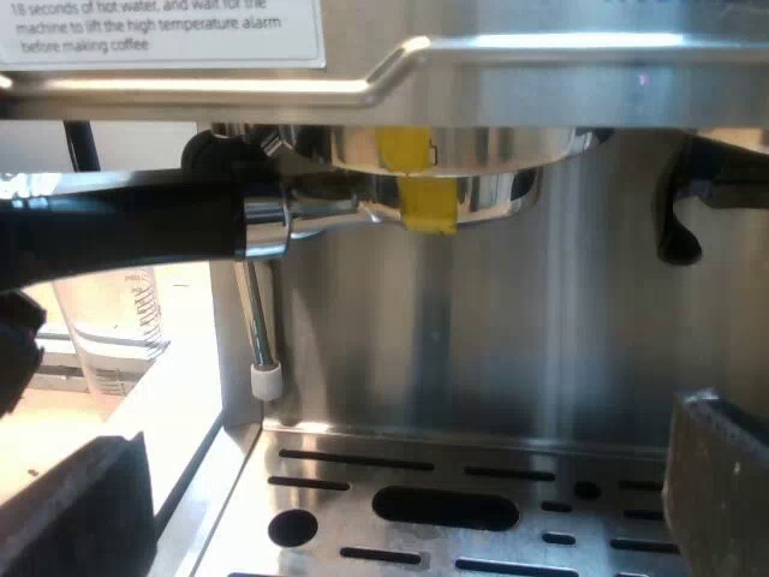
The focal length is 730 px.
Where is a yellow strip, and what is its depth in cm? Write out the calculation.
Position in the image: (415, 192)
Edge pixels: (401, 206), (458, 206)
Size in pixels = 458 - 401 = 57 px
Physical size ≈ 1.7 cm
Distance from the camera = focal length × physical size / size in pixels = 730 × 1.7 / 57 = 21.8 cm
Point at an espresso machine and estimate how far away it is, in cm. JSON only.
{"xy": [481, 325], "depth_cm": 29.5}
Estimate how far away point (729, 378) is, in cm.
29.1
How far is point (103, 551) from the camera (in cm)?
9.0
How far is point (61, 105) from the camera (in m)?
0.155
